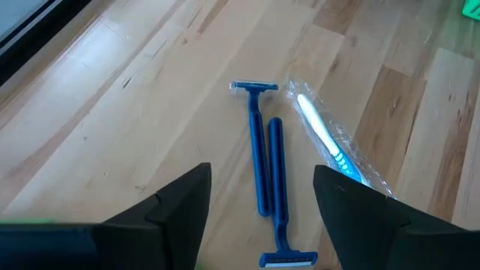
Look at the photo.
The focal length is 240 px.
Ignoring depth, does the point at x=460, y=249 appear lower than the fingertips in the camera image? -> Yes.
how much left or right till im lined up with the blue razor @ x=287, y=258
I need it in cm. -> Just about 2.2 centimeters to the right.
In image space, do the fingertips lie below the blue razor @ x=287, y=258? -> No.
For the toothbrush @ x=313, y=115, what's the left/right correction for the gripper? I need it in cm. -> 5.3 centimeters to the right or so.
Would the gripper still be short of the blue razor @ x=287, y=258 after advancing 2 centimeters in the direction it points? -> Yes.
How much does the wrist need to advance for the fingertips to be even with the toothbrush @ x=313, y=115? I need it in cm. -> About 10.9 centimeters, forward only.
